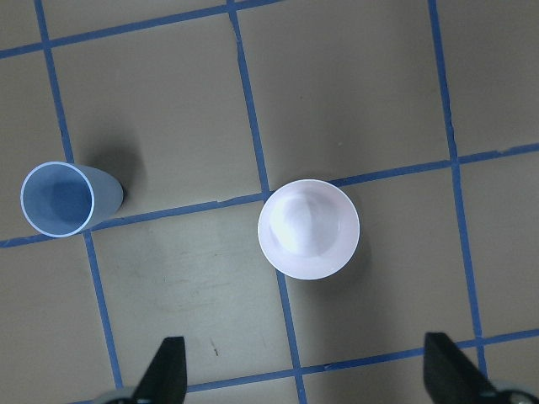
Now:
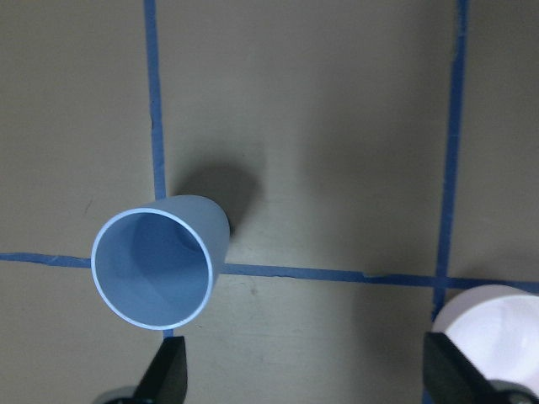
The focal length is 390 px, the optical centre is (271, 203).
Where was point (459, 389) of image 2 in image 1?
on the gripper
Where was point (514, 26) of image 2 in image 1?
[230, 50]
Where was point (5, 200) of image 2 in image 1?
out of view
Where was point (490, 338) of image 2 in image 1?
[281, 224]
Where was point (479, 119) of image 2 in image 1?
[230, 101]
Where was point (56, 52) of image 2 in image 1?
out of view
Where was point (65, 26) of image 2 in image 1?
out of view
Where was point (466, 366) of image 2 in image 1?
on the gripper
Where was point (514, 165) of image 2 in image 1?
[257, 120]
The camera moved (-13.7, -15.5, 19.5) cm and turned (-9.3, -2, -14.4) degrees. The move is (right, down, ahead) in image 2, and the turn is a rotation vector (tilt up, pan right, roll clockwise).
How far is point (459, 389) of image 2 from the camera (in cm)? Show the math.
In image 1: it moves with the camera, so can't triangulate
Depth ≈ 11.7 cm
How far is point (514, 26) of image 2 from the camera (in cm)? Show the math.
In image 1: (230, 50)
Lens distortion: small
With the camera's turn undone = (230, 50) rotated by (9.3, 2, 14.4) degrees = (292, -32)
Disparity in x = 292 − 514 = -222 px
Pixels from centre = 292 − 271 = 21 px
Depth = (focal length × move right − pixels from centre × move ahead) ÷ disparity = (390 × (-13.7) − 21 × 19.5) ÷ (-222) = (-5343 − 409.5) ÷ (-222) = -5752.5 ÷ (-222) = 25.9 cm
